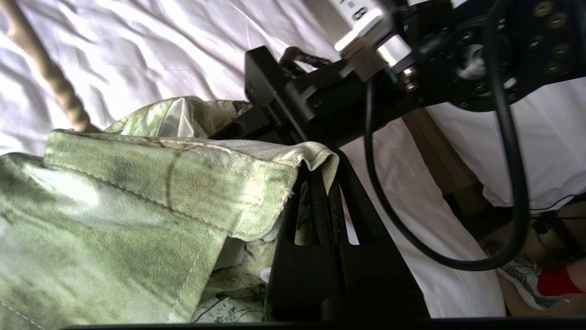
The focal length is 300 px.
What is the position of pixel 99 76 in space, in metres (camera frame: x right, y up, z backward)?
(-0.247, 0.118, -0.375)

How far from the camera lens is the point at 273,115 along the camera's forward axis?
199 millimetres

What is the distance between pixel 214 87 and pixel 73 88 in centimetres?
16.8

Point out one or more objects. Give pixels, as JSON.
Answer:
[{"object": "shirt", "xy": [151, 183]}]

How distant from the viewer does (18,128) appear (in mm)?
329

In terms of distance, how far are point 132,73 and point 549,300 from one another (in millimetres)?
1440

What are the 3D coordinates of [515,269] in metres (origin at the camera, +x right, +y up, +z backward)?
(0.839, -0.378, -1.115)

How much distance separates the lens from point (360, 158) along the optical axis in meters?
0.450

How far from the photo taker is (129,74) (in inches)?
15.25

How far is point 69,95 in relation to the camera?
0.358 m

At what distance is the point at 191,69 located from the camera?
1.382 ft

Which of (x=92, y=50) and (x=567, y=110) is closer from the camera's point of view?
(x=92, y=50)

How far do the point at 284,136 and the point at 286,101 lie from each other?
0.025 meters

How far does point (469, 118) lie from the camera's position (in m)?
0.921

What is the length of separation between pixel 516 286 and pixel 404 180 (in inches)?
40.63

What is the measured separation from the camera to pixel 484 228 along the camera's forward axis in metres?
1.162

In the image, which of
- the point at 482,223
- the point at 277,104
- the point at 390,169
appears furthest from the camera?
the point at 482,223

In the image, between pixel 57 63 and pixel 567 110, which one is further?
pixel 567 110
